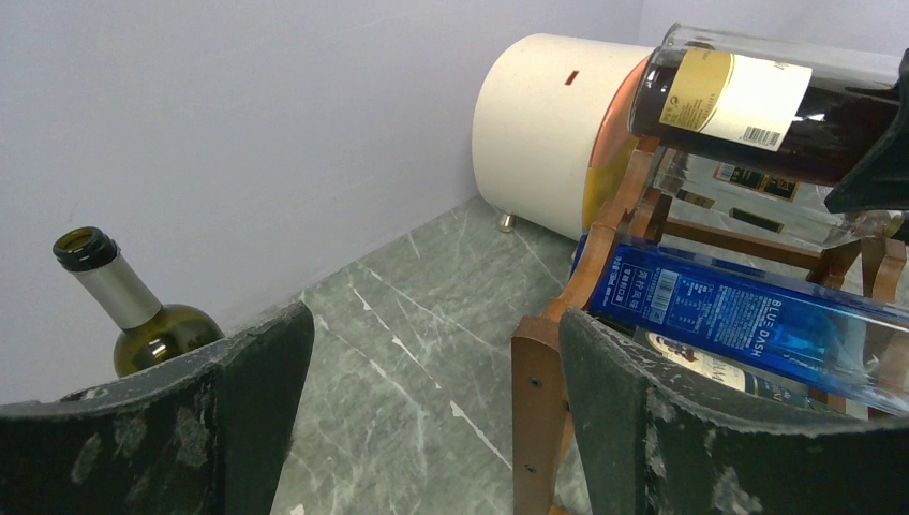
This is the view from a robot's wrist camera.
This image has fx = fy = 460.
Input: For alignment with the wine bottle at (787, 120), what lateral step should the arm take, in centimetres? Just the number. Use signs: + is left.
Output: -23
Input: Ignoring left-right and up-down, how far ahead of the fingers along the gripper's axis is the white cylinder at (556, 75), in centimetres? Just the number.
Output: 40
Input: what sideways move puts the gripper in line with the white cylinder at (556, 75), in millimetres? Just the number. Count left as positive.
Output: -117
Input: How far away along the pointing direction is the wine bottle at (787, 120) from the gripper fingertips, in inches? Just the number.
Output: 7
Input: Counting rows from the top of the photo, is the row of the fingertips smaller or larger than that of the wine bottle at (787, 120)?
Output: larger
